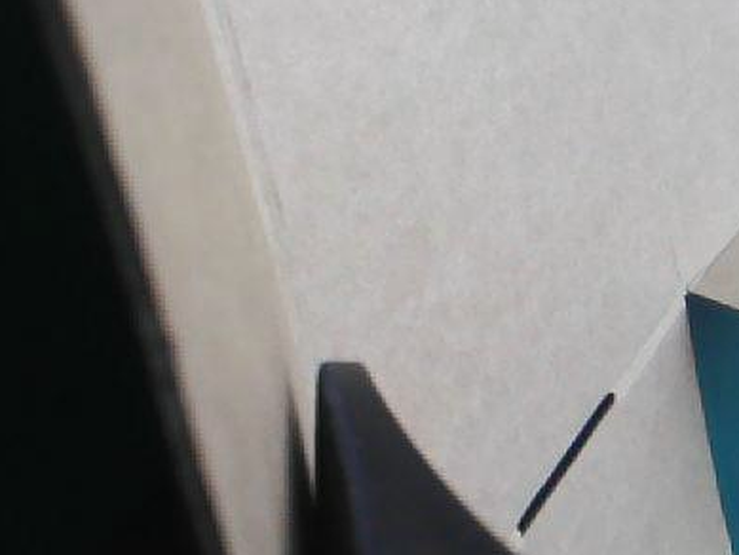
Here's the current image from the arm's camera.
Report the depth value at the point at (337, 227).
The camera is 20.6 cm from the point at (337, 227).
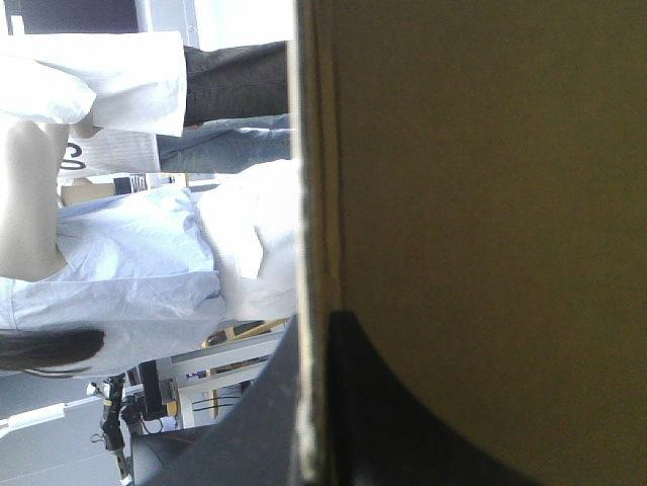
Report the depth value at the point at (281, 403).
The camera is 7.9 cm from the point at (281, 403).
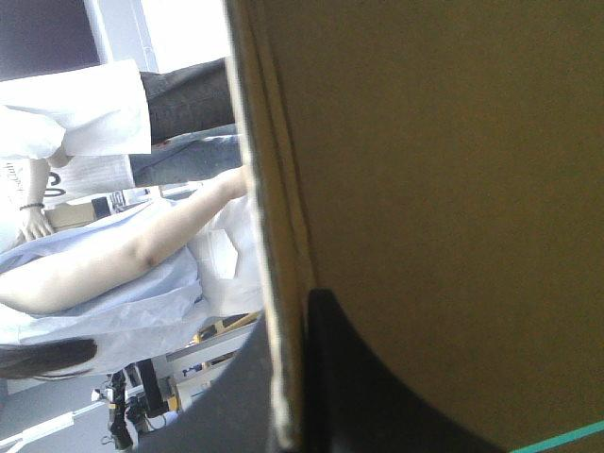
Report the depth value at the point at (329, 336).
The camera is 9.2 cm from the point at (329, 336).
